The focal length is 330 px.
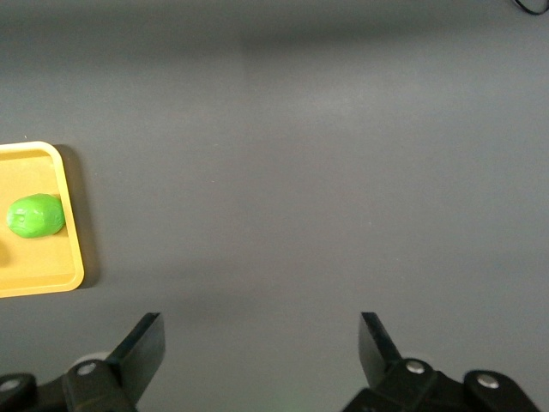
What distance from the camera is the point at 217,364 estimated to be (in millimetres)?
642

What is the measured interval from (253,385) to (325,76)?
0.594 meters

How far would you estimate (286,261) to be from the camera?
0.612m

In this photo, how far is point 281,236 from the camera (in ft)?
1.985

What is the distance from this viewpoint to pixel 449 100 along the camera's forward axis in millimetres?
571

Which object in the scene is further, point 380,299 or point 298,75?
point 380,299

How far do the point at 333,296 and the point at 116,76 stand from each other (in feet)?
1.798

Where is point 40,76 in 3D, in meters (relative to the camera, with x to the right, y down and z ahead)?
(-0.403, -0.223, 0.562)

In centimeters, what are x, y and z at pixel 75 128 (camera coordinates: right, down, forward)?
(-35.2, -13.8, 57.5)

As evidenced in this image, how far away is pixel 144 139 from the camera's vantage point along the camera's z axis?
22.75 inches

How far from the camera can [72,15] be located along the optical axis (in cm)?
54.8

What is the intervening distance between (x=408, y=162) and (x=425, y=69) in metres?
0.159

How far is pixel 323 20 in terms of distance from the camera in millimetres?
551

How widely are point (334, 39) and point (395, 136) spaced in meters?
0.196

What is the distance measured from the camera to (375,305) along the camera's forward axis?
62.5 cm

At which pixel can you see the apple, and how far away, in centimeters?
(34,215), 52.5 centimeters

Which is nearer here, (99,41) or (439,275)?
(99,41)
